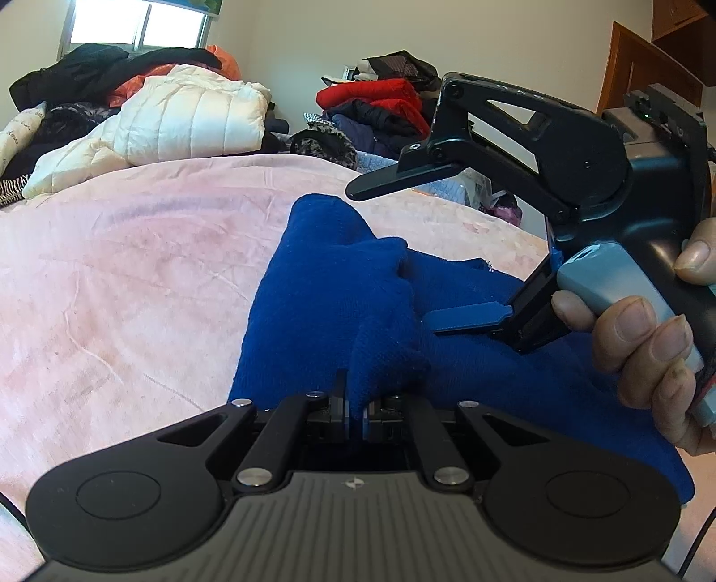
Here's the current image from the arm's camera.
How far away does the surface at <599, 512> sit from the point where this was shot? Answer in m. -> 0.039 m
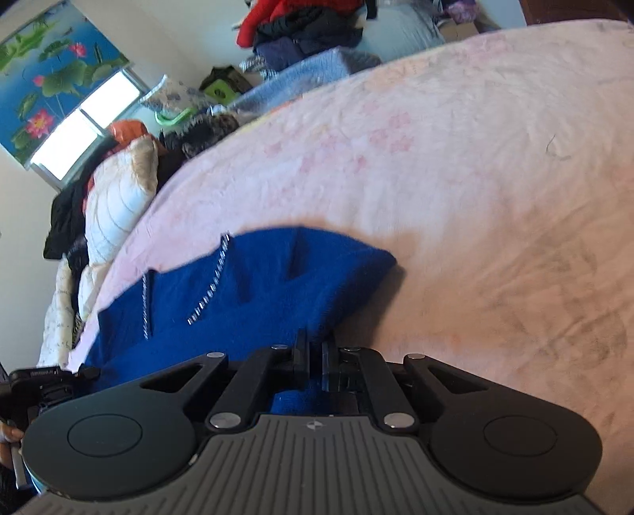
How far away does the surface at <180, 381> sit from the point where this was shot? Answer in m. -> 0.076 m
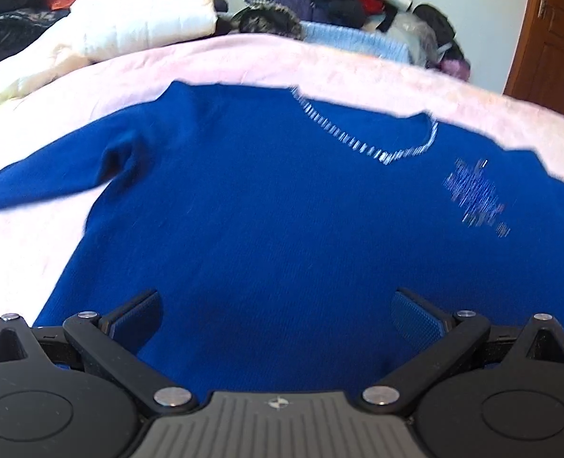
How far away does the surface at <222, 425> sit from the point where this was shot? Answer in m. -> 0.054 m
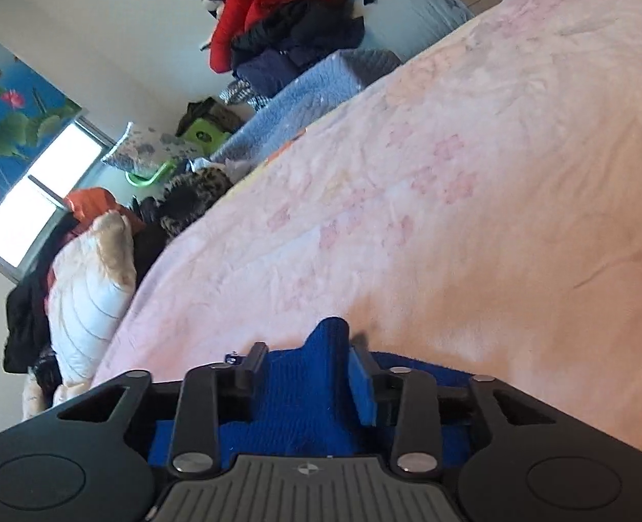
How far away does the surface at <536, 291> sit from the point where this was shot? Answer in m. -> 0.136 m
